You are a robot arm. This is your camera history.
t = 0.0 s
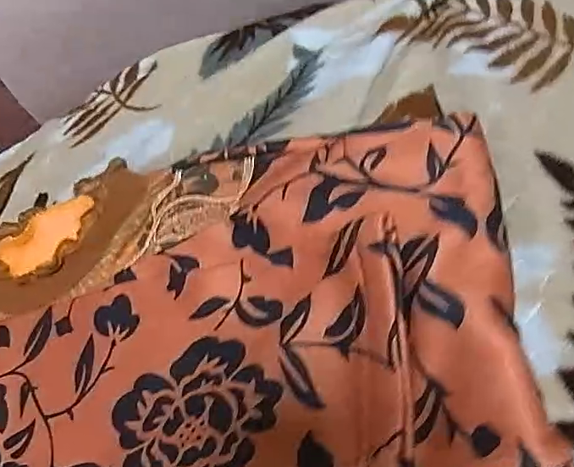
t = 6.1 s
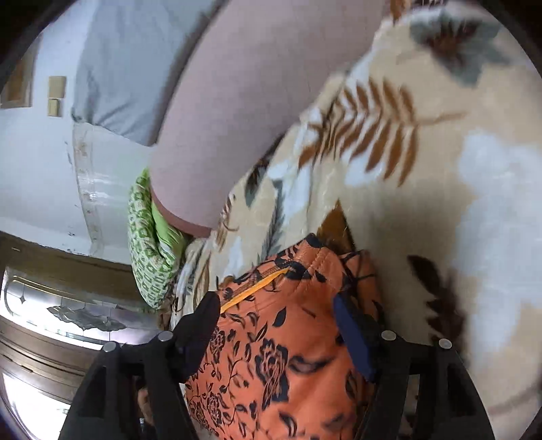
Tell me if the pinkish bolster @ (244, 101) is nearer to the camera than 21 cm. no
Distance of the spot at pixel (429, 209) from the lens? roughly 10.1 cm
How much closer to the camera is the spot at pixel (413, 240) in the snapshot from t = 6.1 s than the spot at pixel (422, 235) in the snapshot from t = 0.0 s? 11.0 cm
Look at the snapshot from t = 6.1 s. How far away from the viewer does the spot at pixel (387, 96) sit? roughly 12.8 cm
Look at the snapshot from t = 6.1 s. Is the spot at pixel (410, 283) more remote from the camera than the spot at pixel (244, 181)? no
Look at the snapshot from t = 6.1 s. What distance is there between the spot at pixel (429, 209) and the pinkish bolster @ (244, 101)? roughly 29.0 cm
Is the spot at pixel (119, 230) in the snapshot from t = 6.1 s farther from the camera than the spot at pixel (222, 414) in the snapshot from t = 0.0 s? yes
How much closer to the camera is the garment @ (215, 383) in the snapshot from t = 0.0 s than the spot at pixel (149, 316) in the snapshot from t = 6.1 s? 84.5 cm
